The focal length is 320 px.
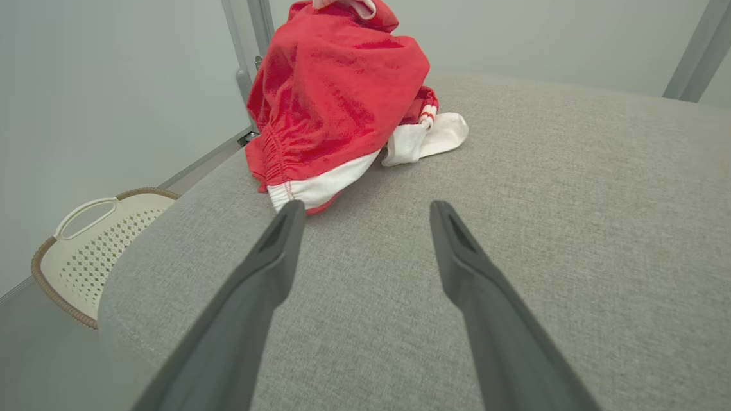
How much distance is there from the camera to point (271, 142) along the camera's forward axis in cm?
21.0

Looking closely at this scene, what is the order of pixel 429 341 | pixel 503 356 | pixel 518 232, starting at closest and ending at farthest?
pixel 503 356
pixel 429 341
pixel 518 232

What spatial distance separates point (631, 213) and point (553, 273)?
0.271 ft

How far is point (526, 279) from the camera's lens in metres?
0.183

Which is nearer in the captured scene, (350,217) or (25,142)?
(350,217)

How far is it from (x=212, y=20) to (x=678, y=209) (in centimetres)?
94.5

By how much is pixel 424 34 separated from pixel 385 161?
1.783 ft

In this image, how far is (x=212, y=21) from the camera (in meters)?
0.762

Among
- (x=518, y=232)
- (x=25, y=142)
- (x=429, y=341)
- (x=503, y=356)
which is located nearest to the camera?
(x=503, y=356)

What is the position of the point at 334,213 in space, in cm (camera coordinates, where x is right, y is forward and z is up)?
(-2.2, 23.0, -0.5)

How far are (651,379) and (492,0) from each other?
65.3 cm

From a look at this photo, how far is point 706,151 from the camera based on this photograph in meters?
0.257

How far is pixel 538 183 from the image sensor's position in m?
0.237

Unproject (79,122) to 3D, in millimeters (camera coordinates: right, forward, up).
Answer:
(-573, 596, 166)

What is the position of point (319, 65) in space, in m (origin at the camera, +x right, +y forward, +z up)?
(-0.030, 0.205, 0.093)

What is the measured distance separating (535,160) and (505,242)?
0.097 m

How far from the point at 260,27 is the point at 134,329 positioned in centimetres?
84.0

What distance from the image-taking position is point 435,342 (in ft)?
0.532

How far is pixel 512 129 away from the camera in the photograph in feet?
0.967

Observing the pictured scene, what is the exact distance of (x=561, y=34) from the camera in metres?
0.579

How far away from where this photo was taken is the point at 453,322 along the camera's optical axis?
0.169 m

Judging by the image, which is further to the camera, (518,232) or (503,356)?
(518,232)

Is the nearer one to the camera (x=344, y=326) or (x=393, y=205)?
(x=344, y=326)
